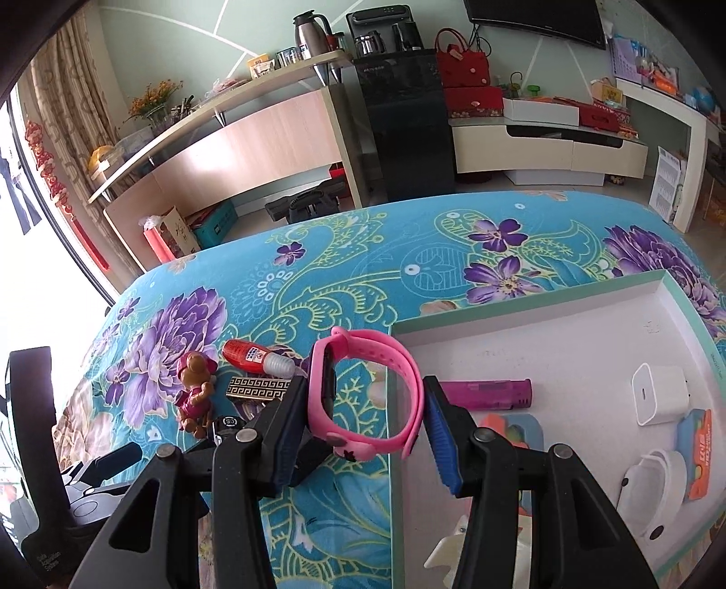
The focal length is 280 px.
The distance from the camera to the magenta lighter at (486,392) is 16.1 cm.
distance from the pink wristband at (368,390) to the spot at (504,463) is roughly 14.4 cm
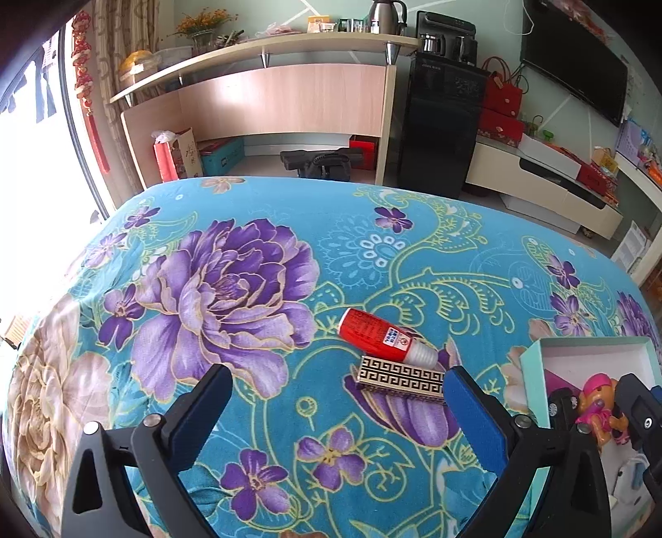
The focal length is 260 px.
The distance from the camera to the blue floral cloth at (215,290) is 21.5 cm.
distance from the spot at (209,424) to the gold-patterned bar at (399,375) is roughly 12.1 cm
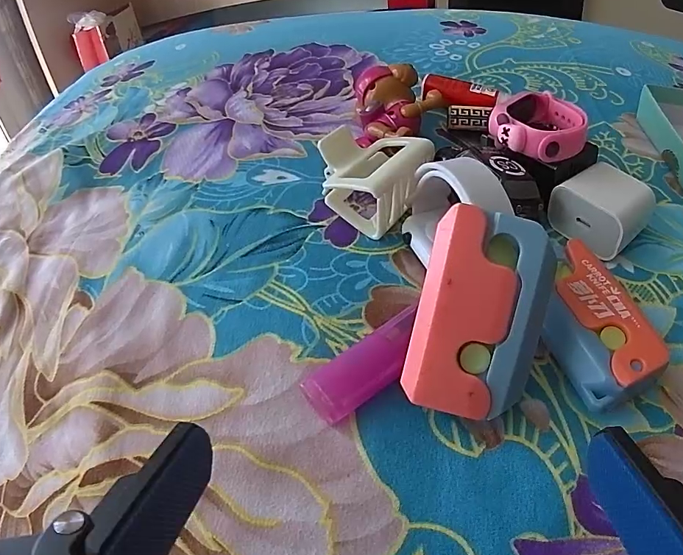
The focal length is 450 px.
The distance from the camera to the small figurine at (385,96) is 26.2 cm.
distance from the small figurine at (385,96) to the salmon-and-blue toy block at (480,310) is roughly 17.2 cm
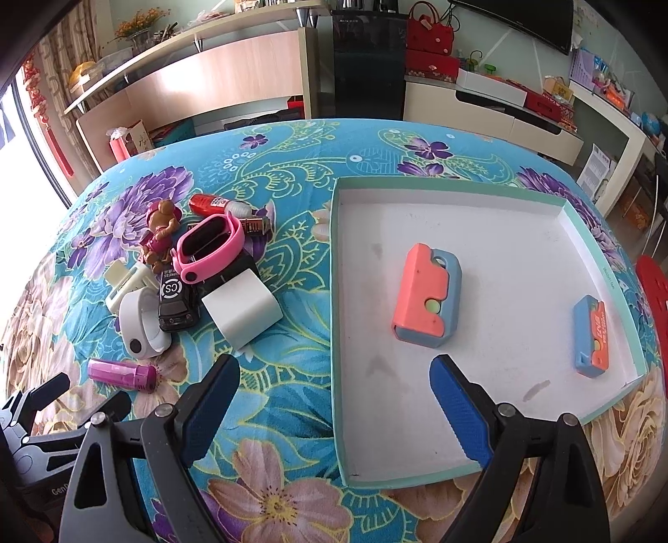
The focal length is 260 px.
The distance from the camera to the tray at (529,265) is 18.8 cm.
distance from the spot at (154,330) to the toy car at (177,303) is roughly 4.0 cm
